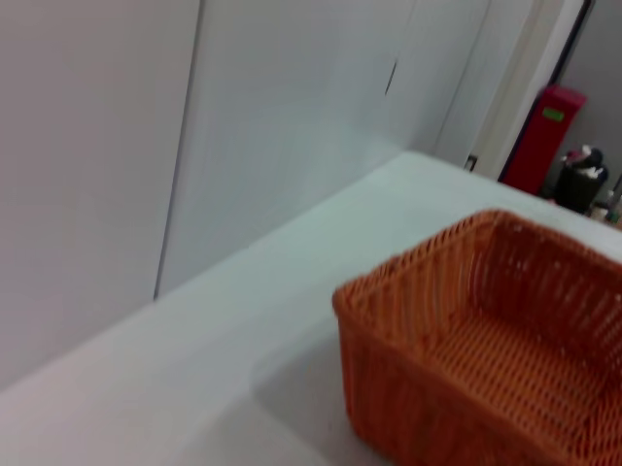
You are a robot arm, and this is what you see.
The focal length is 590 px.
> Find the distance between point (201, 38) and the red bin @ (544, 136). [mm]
Approx. 2940 mm.
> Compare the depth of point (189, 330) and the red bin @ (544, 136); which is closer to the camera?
Point (189, 330).
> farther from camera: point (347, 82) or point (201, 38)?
Point (347, 82).
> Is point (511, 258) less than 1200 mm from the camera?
Yes.
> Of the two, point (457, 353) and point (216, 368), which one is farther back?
Point (457, 353).
